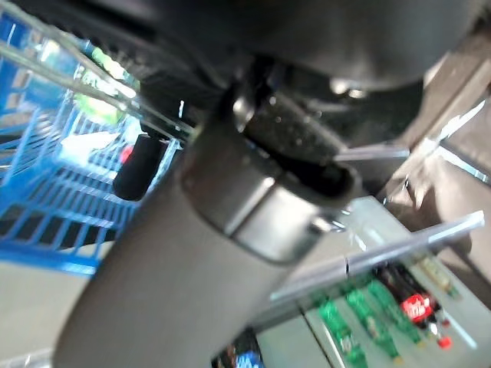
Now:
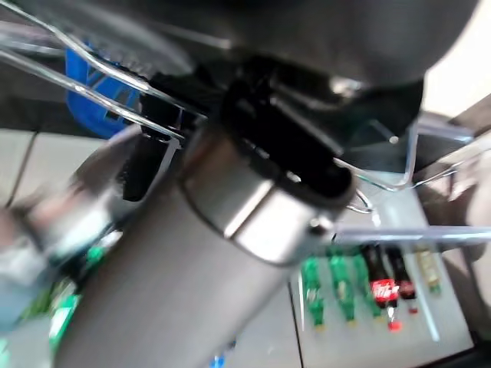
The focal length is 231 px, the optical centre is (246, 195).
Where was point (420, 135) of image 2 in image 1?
[370, 158]
